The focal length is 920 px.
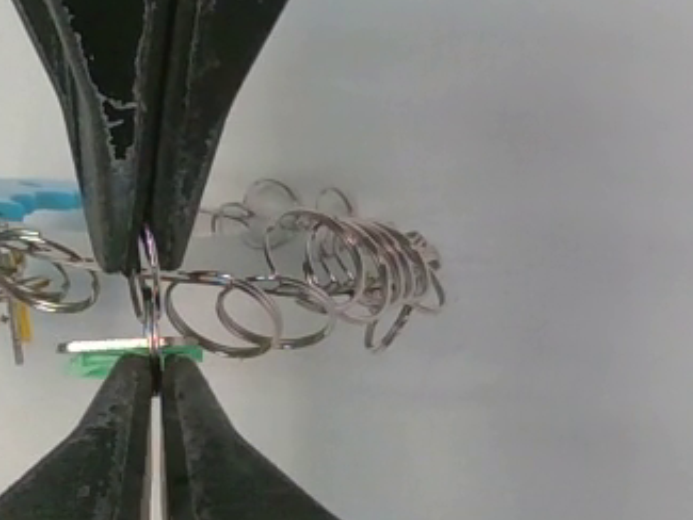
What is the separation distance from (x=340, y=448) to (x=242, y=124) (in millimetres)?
118

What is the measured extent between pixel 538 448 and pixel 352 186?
11.7 cm

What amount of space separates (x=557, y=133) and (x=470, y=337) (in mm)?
90

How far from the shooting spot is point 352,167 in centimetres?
34.0

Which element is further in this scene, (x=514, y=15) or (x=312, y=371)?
(x=514, y=15)

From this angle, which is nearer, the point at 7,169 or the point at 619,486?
the point at 7,169

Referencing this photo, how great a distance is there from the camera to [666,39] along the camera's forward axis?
406mm

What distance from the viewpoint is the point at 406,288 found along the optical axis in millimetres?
338

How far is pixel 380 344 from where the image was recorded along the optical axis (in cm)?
33.3

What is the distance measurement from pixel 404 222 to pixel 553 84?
0.09 m

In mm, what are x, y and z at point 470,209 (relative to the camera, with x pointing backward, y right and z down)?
(-357, 44, -19)

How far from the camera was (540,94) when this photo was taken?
37.7 cm

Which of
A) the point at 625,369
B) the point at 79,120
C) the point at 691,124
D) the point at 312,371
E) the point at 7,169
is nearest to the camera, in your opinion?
the point at 79,120

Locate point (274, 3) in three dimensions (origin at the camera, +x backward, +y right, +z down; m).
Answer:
(-0.112, -0.009, -0.031)

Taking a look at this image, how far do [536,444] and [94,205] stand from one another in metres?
0.25

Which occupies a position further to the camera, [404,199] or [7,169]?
[404,199]

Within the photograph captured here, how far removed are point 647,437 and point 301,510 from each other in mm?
312

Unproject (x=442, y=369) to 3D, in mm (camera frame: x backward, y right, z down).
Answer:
(-342, 32, 39)

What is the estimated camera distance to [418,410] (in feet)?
1.10

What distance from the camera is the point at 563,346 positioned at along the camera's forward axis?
0.36 meters

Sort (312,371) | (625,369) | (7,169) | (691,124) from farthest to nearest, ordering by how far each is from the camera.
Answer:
(691,124)
(625,369)
(312,371)
(7,169)

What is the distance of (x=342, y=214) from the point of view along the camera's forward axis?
336mm

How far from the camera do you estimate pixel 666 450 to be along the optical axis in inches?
14.77
